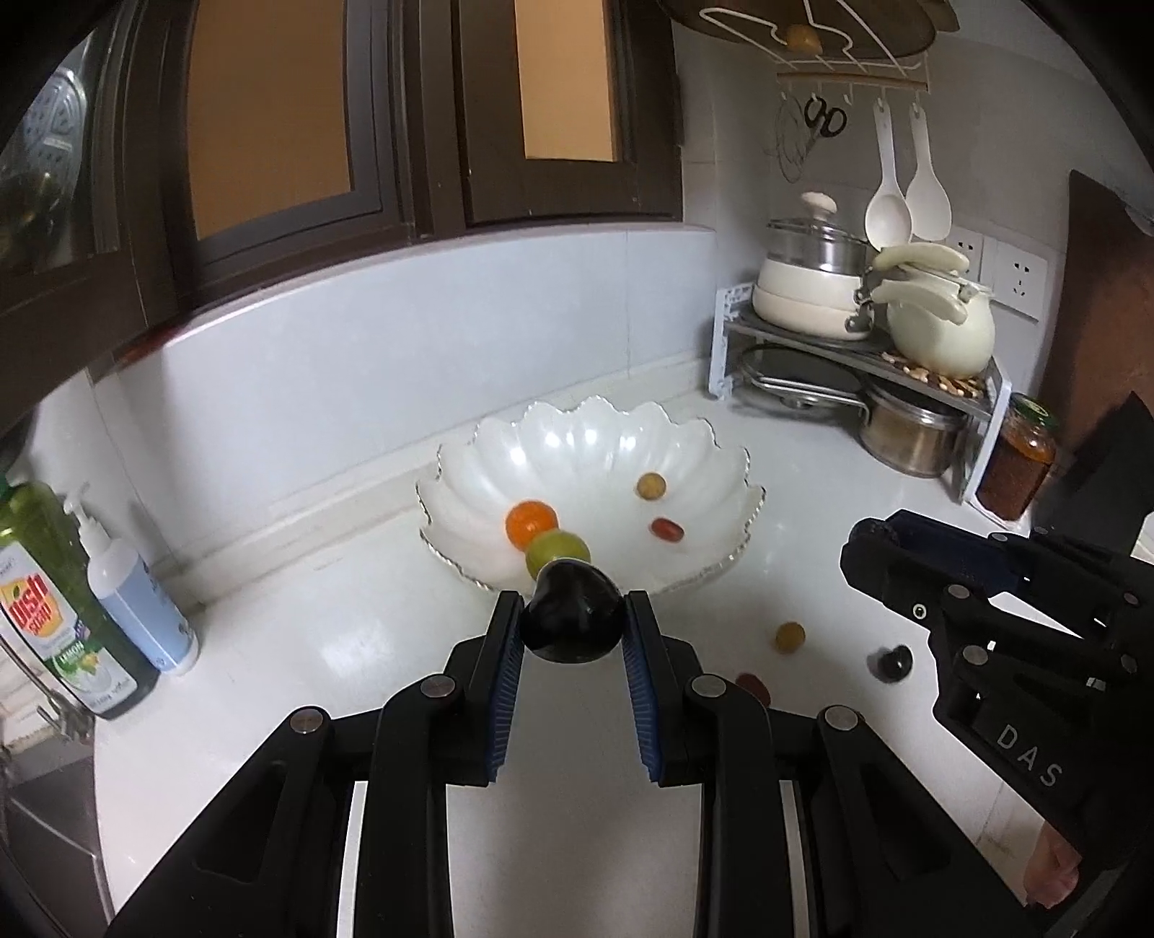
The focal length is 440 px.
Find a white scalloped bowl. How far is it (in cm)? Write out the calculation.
Pixel: (729, 468)
Edges: (415, 494), (764, 496)
Size in the image = √((764 - 415)² + (496 - 494)²) = 349 px
True size ≈ 28.1 cm
Depth = focal length × true size / size in the image = 440 × 28.1 / 349 = 35.4 cm
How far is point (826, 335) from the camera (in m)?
0.459
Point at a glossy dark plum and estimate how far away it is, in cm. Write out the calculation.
Pixel: (572, 612)
Edges: (556, 662), (596, 567)
Size in the image = √((596 - 556)² + (662 - 567)²) = 103 px
True size ≈ 2.8 cm
Depth = focal length × true size / size in the image = 440 × 2.8 / 103 = 12.0 cm
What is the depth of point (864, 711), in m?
0.231
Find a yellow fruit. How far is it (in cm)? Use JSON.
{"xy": [790, 638], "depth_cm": 27.7}
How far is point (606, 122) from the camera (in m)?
0.460
